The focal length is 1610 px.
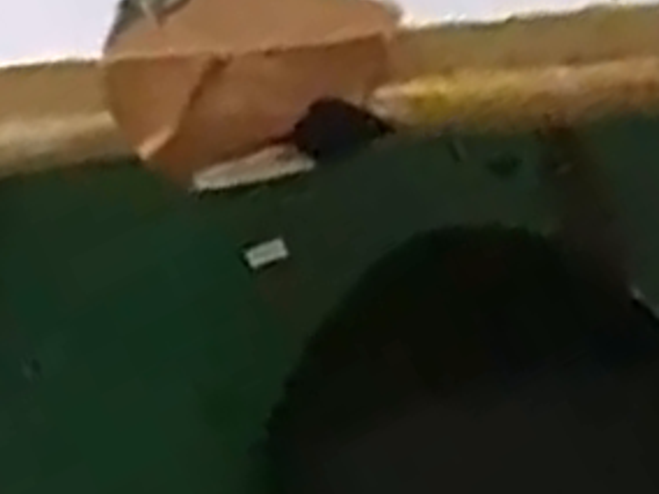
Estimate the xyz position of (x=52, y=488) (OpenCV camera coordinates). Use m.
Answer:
(-0.187, 0.162, 1.083)

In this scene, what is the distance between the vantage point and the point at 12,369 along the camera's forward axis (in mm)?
1077

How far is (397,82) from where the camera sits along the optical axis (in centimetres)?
28.8

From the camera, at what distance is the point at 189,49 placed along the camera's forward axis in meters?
0.27

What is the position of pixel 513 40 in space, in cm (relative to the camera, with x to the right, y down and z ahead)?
(3.2, -3.7, 28.9)

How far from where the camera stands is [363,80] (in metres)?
0.28

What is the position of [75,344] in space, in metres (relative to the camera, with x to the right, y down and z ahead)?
(-0.173, 0.066, 1.086)

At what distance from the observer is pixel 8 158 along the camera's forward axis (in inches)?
11.04

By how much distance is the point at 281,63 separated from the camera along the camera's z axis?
0.912 ft

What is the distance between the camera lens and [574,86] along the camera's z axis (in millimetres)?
300

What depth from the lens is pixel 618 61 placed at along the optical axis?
29.8 cm

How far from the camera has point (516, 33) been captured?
11.30 inches
